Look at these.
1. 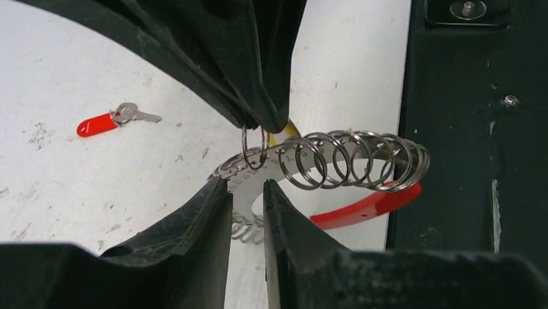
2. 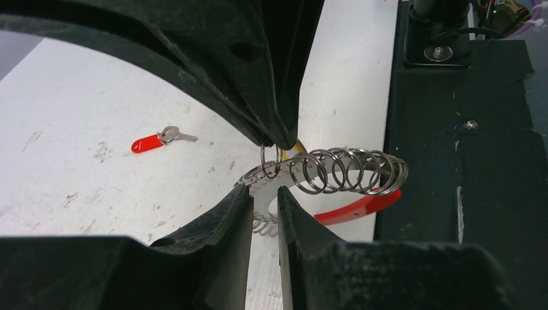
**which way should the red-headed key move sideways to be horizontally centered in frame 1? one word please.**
right

